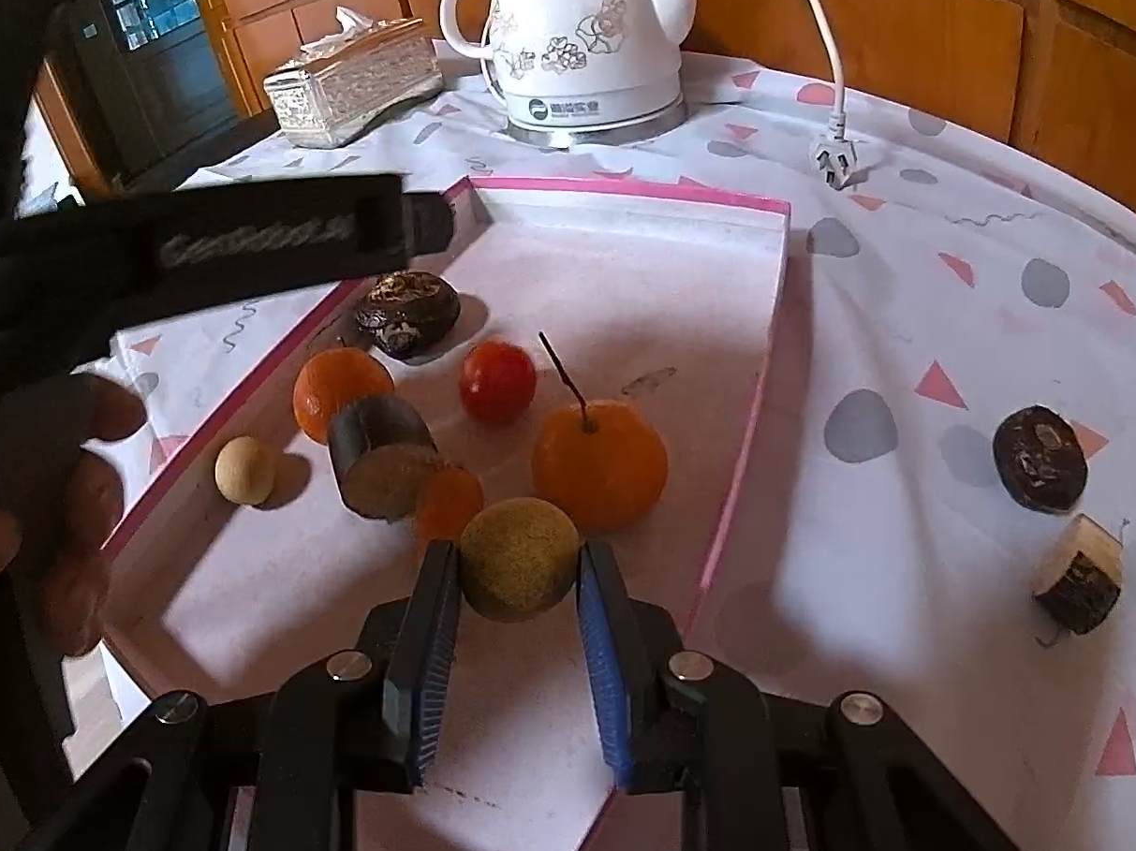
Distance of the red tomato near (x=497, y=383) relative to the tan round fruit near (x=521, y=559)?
The distance is about 0.103 m.

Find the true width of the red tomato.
0.028 m

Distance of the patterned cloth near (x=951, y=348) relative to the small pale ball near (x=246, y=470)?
About 0.304 m, straight-line.

